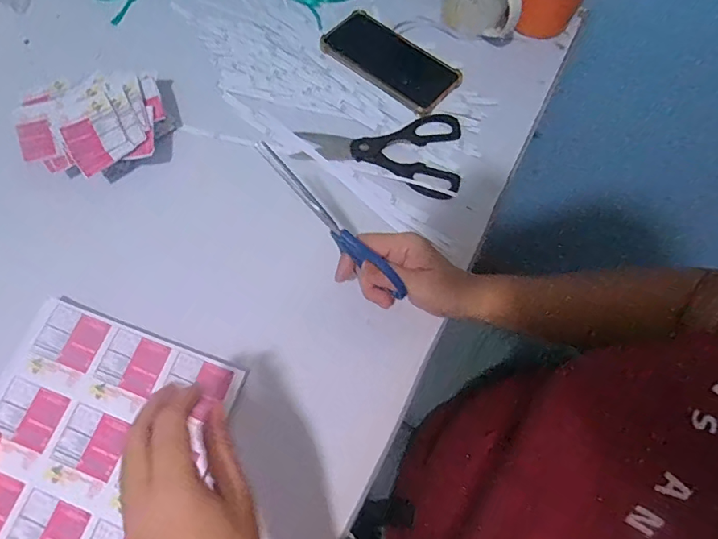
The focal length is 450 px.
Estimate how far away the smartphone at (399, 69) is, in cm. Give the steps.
Edges: (333, 27), (445, 97)
Physical span across the view ≈ 16.2 cm
Span in pixels = √((445 - 333)² + (97 - 27)²) = 132 px
Depth = focal length · physical span / span in pixels = 450 · 16.2 / 132 = 55.2 cm
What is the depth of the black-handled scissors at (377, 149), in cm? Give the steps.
Edges: (294, 134), (461, 134)
Physical span across the view ≈ 18.9 cm
Span in pixels = 461 - 294 = 167 px
Depth = focal length · physical span / span in pixels = 450 · 18.9 / 167 = 50.9 cm
